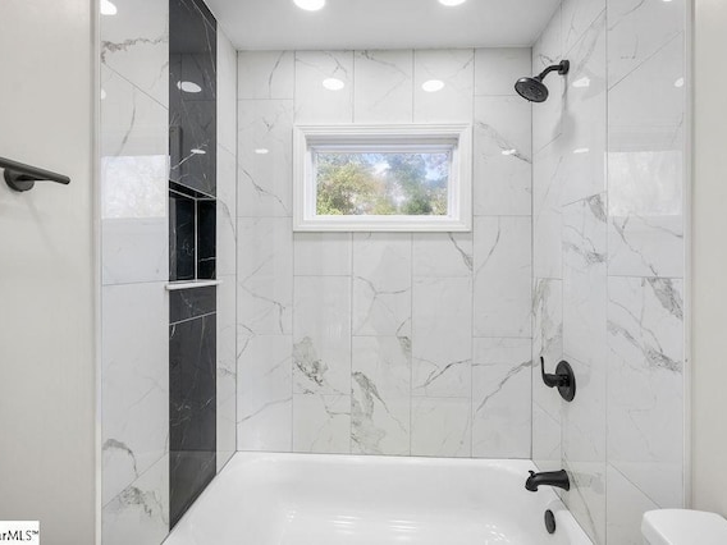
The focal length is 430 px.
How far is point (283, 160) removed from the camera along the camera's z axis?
2.19m

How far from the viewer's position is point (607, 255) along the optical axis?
4.48ft

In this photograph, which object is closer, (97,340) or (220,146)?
(97,340)

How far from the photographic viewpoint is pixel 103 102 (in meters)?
1.14

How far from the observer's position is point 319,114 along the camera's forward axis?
2181 mm

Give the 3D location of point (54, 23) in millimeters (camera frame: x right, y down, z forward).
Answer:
(-691, -558, 985)

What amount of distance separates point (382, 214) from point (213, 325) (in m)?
1.01

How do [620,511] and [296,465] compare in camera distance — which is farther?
[296,465]

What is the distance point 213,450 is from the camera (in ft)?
6.40

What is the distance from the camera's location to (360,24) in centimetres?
194

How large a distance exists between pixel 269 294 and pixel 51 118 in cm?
132

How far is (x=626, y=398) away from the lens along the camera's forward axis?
1247 mm

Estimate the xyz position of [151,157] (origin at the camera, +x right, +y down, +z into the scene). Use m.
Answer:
(-0.67, -0.36, 1.39)

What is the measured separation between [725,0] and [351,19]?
4.63ft

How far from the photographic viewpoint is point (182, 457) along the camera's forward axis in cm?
164

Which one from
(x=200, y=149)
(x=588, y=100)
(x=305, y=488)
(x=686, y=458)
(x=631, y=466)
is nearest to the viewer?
(x=686, y=458)

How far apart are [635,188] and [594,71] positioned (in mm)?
520

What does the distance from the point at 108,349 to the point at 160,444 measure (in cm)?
48

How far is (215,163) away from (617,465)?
1911mm

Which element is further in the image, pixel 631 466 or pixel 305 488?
pixel 305 488

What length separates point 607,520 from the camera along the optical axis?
53.4 inches

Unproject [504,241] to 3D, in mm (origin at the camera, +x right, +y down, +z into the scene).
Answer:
(702, -156, 2116)

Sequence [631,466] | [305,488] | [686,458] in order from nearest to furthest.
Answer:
[686,458] → [631,466] → [305,488]
